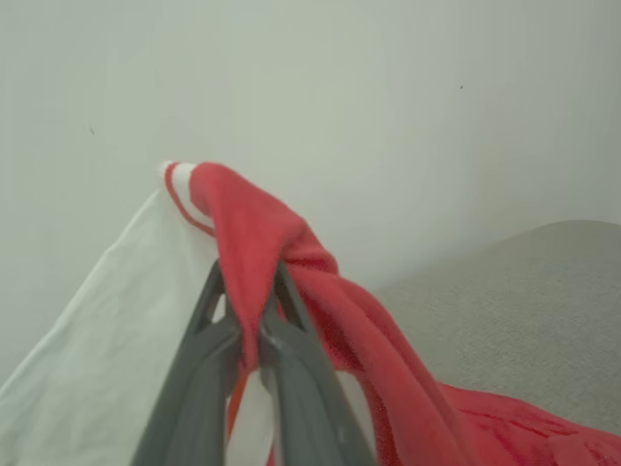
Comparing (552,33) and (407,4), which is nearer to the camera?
(407,4)

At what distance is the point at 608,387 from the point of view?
376mm

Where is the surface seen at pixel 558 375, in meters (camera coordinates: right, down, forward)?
(0.210, 0.123, 0.391)

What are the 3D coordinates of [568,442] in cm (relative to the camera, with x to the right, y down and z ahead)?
(16.7, 13.7, 29.4)

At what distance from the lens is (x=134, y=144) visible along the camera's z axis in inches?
20.54

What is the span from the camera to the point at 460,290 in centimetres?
54.7

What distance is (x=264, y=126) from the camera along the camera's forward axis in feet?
1.993

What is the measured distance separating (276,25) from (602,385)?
0.537 metres

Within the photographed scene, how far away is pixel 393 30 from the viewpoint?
0.675 metres

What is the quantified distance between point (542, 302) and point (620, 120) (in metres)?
0.701

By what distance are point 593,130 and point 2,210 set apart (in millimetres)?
1084

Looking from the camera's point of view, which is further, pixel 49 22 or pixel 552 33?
pixel 552 33

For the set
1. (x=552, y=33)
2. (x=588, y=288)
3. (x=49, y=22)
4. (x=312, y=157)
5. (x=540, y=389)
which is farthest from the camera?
(x=552, y=33)

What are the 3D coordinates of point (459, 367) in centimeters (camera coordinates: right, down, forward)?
(13.6, 12.4, 41.0)

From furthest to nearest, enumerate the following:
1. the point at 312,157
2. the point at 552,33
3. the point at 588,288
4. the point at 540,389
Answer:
the point at 552,33 > the point at 312,157 > the point at 588,288 > the point at 540,389

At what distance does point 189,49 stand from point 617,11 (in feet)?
2.786

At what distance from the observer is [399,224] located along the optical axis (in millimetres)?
771

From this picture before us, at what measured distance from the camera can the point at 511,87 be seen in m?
0.822

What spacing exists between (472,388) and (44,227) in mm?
506

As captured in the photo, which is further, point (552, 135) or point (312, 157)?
point (552, 135)

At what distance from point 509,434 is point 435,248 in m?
0.536

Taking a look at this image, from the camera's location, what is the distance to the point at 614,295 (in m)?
0.506

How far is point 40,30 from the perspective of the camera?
0.439m
